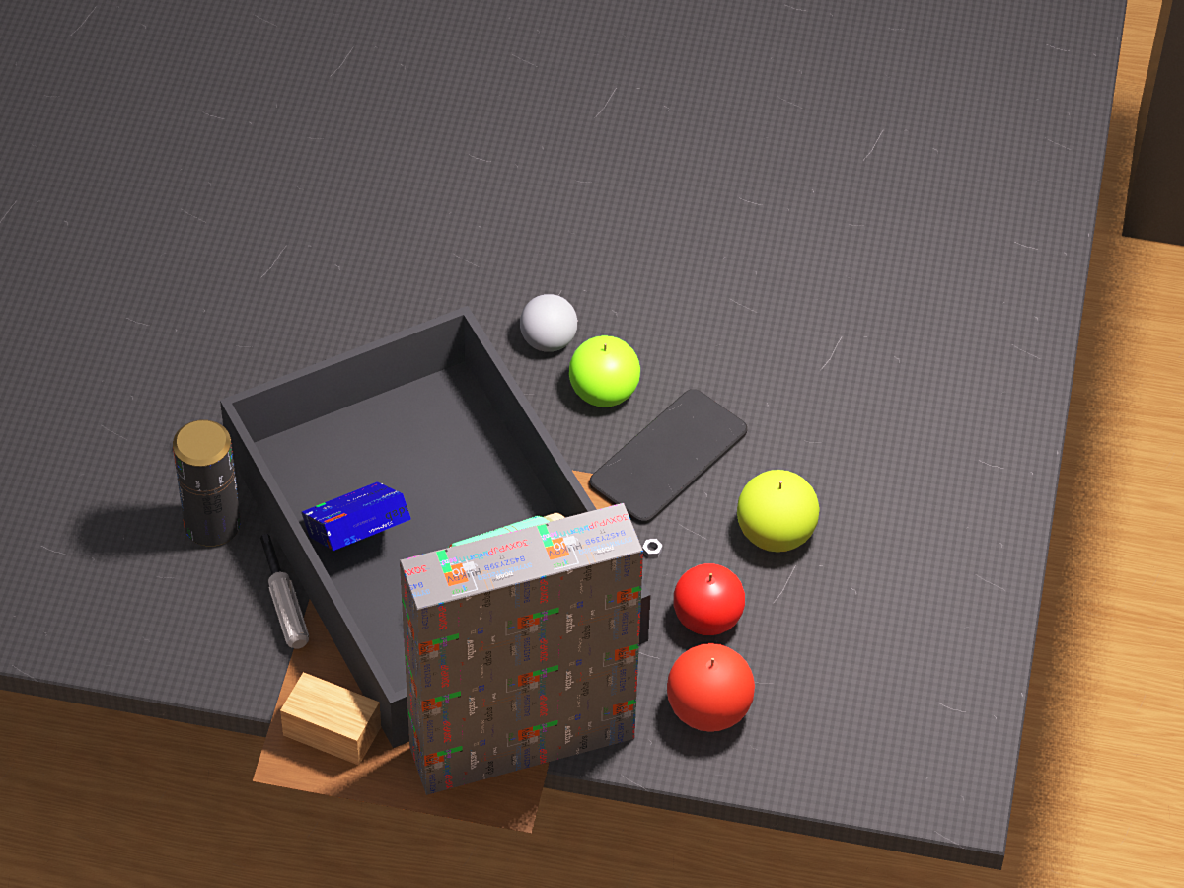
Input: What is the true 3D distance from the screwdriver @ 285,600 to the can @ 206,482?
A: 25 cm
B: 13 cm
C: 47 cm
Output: B: 13 cm
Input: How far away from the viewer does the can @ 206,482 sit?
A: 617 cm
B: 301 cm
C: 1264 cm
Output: B: 301 cm
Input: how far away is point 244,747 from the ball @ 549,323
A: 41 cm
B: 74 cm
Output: B: 74 cm
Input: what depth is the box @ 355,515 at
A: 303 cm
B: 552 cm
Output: A: 303 cm
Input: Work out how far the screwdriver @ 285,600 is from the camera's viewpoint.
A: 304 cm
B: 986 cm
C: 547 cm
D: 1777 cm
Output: A: 304 cm
